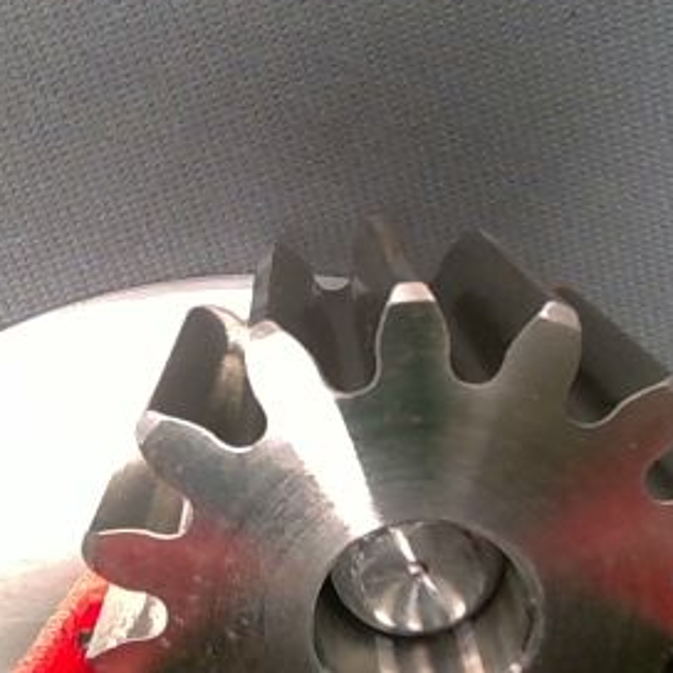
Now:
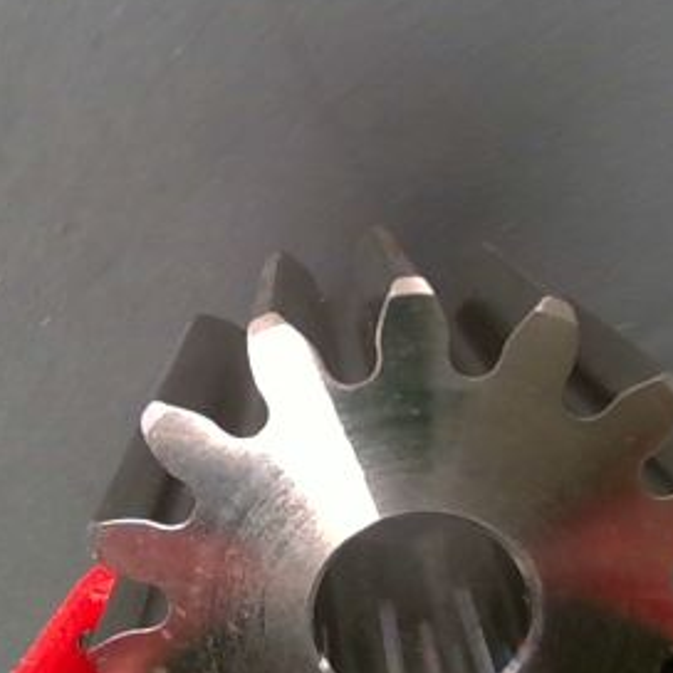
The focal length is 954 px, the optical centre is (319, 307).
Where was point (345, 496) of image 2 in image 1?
moved
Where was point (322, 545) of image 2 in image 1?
moved
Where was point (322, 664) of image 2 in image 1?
moved
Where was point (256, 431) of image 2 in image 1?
moved
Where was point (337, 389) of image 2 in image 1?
moved
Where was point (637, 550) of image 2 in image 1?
on the gripper
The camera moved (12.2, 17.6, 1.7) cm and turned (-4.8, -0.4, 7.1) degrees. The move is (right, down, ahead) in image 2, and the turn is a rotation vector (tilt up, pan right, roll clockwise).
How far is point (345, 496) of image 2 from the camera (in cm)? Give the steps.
Match in image 1: it moved, so can't triangulate
Depth by eye ≈ 6.8 cm
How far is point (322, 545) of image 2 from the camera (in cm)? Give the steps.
Match in image 1: it moved, so can't triangulate
Depth by eye ≈ 6.8 cm
